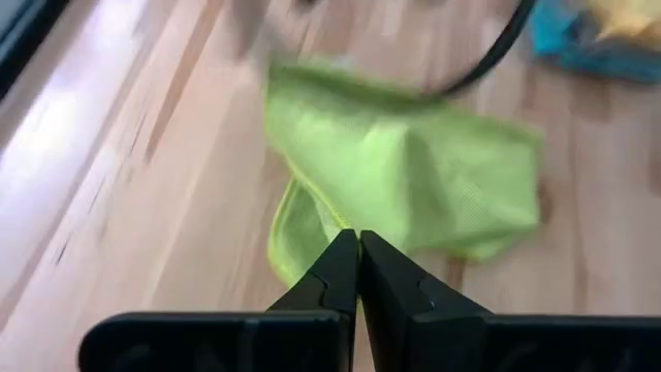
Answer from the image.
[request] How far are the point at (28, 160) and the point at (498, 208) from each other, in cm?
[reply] 37.4 centimetres
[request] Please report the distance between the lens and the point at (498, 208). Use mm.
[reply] It's 256 millimetres away.
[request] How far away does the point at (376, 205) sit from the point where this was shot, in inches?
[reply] Approximately 9.5 inches.
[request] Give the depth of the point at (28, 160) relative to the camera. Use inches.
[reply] It's roughly 10.5 inches from the lens.
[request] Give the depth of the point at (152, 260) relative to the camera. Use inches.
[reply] Its depth is about 9.8 inches.
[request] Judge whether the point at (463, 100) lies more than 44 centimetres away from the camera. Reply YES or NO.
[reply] NO.
